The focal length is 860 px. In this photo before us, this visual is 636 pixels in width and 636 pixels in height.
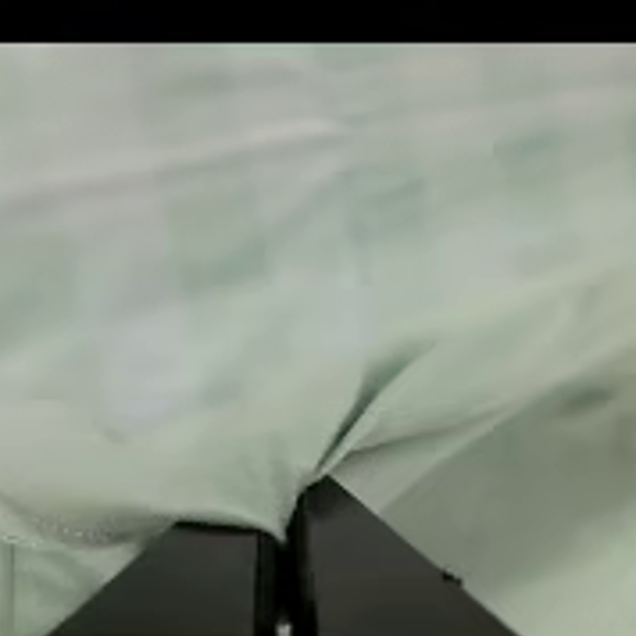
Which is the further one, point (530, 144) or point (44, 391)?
point (530, 144)

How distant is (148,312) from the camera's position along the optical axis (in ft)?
1.076

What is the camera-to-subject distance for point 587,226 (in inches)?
16.20

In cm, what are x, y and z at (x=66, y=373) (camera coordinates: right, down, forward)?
(-9.3, 2.0, 31.5)

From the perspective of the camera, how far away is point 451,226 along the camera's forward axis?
0.382 meters

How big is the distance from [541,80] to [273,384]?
191 millimetres

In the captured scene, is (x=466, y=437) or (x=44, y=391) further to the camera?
(x=466, y=437)

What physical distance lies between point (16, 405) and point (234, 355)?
3.34 inches

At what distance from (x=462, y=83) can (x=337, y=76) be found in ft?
0.199

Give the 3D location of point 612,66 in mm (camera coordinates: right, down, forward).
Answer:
(141, -120, 420)

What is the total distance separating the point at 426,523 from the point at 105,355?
0.163 metres

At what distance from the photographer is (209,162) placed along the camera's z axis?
13.37 inches

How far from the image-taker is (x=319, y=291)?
0.356 metres

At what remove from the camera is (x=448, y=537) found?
0.386 metres

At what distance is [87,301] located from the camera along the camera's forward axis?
31.9cm

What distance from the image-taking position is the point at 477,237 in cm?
38.7

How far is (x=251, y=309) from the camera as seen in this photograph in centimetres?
34.5

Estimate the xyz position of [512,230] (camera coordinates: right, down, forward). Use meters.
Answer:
(0.088, -0.040, 0.395)

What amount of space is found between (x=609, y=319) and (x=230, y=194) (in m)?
0.196

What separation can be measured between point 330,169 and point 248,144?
0.120 ft
